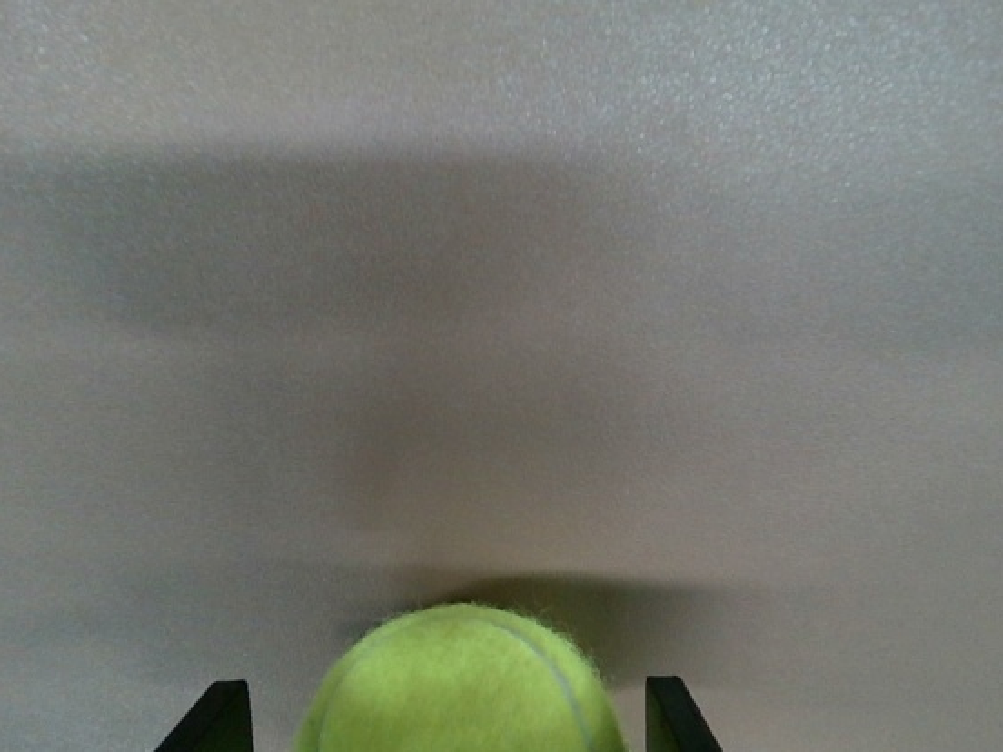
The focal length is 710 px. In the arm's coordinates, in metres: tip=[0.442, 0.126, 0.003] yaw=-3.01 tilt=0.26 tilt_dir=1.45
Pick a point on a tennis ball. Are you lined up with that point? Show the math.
Tennis ball: at (460, 743)
Where the gripper would land: (451, 676)
Offset right in the image ≈ 0.007 m
Offset up in the image ≈ 0.022 m, ignoring height (the point only appears below the landing spot because of the viewpoint)
Image right, in the arm's axes = (cos(yaw), sin(yaw)) = (cos(-3.01), sin(-3.01)) = (-0.991, -0.131)
Image up, in the arm's axes = (-sin(yaw), cos(yaw)) = (0.131, -0.991)
Move = offset right × image right + offset up × image up = 0.007 × (-0.991, -0.131) + 0.022 × (0.131, -0.991) = (-0.004, -0.023) m
New position = tip + move = (0.442, 0.126) + (-0.004, -0.023) = (0.438, 0.103) m
Distance to move = √((-0.004)² + (-0.023)²) = 0.023 m
Lined up (within 0.02 m)? 0.023 ≥ 0.02, so no
